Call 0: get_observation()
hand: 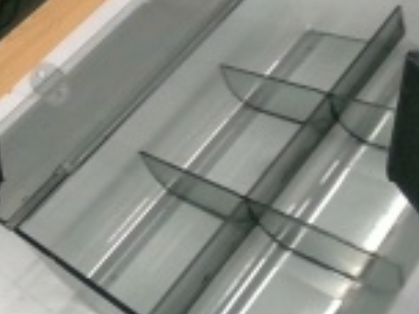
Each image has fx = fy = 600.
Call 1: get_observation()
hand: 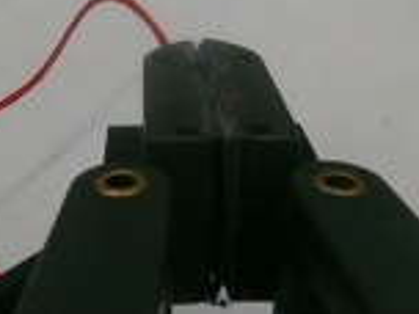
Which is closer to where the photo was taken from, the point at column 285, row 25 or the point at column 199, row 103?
point at column 199, row 103
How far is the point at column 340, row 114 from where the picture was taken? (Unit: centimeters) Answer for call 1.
17
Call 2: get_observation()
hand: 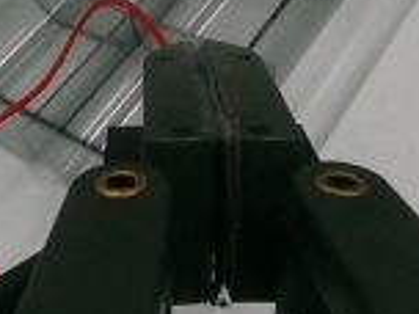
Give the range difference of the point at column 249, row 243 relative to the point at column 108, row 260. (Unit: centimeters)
3
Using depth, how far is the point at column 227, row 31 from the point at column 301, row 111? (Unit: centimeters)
5
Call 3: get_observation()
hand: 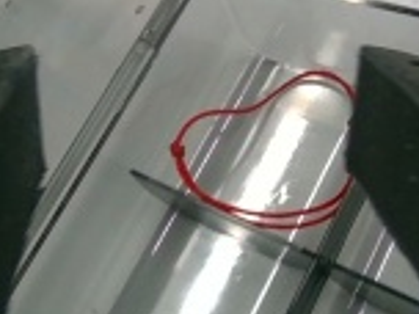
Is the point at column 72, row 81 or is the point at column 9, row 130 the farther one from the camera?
point at column 72, row 81
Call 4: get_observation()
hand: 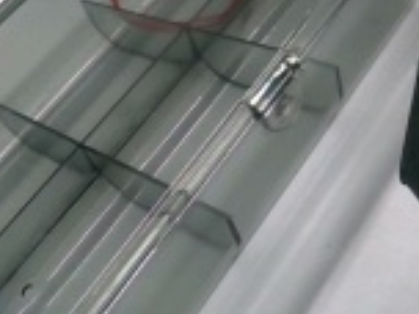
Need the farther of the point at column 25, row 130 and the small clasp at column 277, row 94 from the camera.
point at column 25, row 130
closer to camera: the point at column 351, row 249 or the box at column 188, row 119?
point at column 351, row 249
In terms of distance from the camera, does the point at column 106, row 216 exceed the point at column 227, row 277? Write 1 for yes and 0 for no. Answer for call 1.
0
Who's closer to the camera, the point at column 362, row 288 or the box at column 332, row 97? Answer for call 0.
point at column 362, row 288
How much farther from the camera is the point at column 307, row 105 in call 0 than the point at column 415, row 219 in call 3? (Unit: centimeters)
17
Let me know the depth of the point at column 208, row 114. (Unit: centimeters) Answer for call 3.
20
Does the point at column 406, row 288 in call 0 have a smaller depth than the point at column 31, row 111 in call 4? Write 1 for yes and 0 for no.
1
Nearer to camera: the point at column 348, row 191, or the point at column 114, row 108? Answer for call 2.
point at column 348, row 191
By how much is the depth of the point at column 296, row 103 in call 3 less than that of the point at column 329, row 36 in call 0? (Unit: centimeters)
11
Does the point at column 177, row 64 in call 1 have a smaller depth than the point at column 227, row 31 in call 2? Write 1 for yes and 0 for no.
1
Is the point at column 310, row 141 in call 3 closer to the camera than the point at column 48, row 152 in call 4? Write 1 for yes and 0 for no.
1
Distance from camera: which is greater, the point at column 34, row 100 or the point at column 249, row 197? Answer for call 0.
point at column 34, row 100
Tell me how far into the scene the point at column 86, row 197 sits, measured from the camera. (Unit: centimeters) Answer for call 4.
20
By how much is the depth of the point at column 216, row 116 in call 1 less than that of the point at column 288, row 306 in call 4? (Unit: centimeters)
7
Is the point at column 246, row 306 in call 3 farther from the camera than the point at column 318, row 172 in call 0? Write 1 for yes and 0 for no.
0
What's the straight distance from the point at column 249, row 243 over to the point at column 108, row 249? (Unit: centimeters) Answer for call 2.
3
